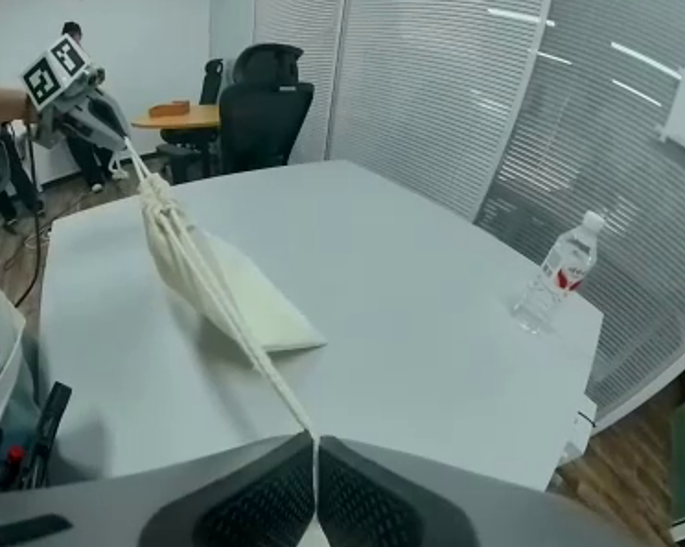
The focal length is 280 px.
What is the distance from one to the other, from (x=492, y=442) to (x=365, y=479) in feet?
1.000

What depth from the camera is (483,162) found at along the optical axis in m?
1.148

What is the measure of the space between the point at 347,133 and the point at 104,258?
157.7 centimetres

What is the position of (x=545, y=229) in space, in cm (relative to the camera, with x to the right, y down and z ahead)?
(84.4, -20.0, 103.4)

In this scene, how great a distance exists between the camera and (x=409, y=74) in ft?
4.070

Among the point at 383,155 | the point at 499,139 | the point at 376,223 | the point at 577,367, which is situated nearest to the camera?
the point at 577,367

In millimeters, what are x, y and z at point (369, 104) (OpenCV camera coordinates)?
(159, -958, 1475)

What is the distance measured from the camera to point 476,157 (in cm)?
116.6

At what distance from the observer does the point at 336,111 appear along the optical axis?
5.469ft

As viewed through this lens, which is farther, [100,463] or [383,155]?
[383,155]

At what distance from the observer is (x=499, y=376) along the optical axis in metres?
0.359

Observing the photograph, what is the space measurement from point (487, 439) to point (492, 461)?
2.8cm

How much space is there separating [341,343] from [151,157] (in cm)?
379.3

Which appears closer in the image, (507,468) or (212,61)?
(507,468)

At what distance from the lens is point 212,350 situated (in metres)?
0.323

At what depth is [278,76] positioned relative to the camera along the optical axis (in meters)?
0.955

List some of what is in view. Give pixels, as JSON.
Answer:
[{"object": "glass wall", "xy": [503, 46]}, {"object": "clear water bottle", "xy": [558, 275]}]

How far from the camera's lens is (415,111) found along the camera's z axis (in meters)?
1.302
